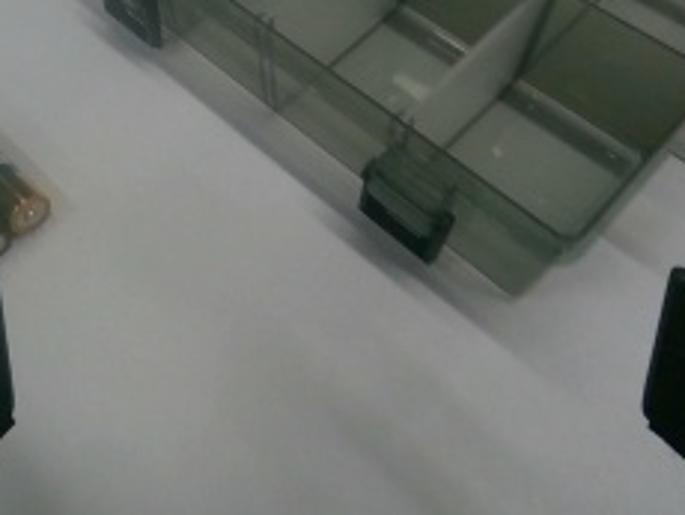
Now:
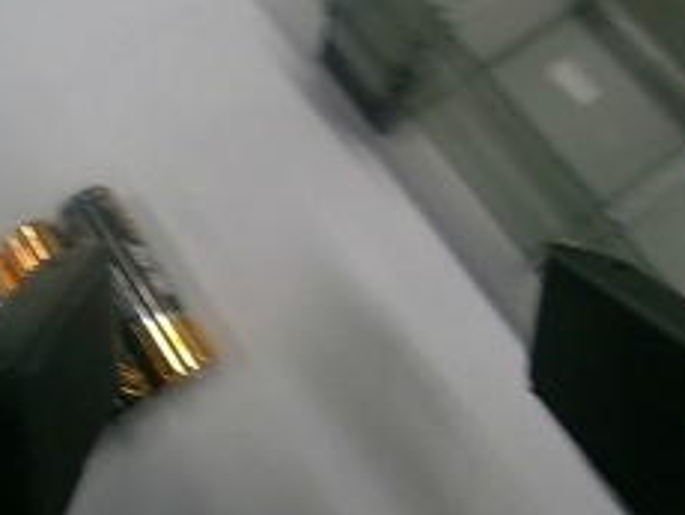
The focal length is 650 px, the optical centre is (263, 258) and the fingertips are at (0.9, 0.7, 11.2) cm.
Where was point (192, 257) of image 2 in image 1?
[28, 148]
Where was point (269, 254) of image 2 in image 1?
[85, 138]
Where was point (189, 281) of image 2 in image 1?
[24, 159]
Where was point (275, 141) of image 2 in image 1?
[84, 69]
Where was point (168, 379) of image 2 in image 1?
[10, 218]
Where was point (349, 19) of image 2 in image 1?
out of view
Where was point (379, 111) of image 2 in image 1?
[147, 31]
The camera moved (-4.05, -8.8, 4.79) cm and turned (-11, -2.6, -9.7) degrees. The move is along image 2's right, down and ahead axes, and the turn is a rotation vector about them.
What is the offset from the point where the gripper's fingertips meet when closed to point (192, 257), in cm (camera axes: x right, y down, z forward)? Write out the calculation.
In image 1: (28, 148)
Lens distortion: small
Corrected for the turn = (28, 148) rotated by (11, 2.6, 9.7) degrees = (82, -21)
Disparity in y = -21 − 257 = -278 px
Pixels from centre = -21 − 258 = -279 px
Depth = (focal length × move down − pixels from centre × move ahead) / disparity = (650 × (-8.8) − (-279) × 4.79) / (-278) = (-5720 − (-1336.41)) / (-278) = -4383.59 / (-278) = 15.8 cm
Right of the camera = (x − centre x) × depth / focal length = (192 − 263) × 15.8 / 650 = -1.7 cm
Down from the camera = (y − centre y) × depth / focal length = (257 − 258) × 15.8 / 650 = 0.0 cm
From the fingertips = (right, down, depth) − fingertips = (-1.7, 0.0, 15.8) − (0.9, 0.7, 11.2) = (-2.6, -0.7, 4.6) cm
Would the fingertips close on that exact spot? no
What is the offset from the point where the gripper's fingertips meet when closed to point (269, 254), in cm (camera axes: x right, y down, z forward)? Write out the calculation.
In image 1: (85, 138)
Lens distortion: small
Corrected for the turn = (85, 138) rotated by (11, 2.6, 9.7) degrees = (141, -23)
Disparity in y = -23 − 254 = -277 px
Pixels from centre = -23 − 258 = -281 px
Depth = (focal length × move down − pixels from centre × move ahead) / disparity = (650 × (-8.8) − (-281) × 4.79) / (-277) = (-5720 − (-1345.99)) / (-277) = -4374.01 / (-277) = 15.8 cm
Right of the camera = (x − centre x) × depth / focal length = (269 − 263) × 15.8 / 650 = 0.1 cm
Down from the camera = (y − centre y) × depth / focal length = (254 − 258) × 15.8 / 650 = -0.1 cm
From the fingertips = (right, down, depth) − fingertips = (0.1, -0.1, 15.8) − (0.9, 0.7, 11.2) = (-0.8, -0.8, 4.6) cm
Would the fingertips close on that exact spot? no
